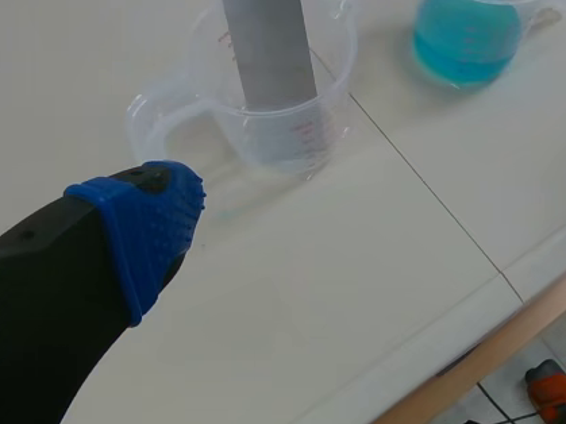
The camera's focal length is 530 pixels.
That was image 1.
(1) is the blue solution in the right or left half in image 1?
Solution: Right
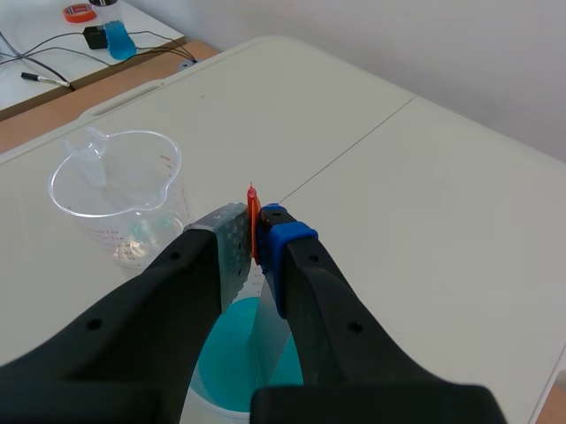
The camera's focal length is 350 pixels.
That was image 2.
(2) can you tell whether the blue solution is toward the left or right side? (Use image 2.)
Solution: Left
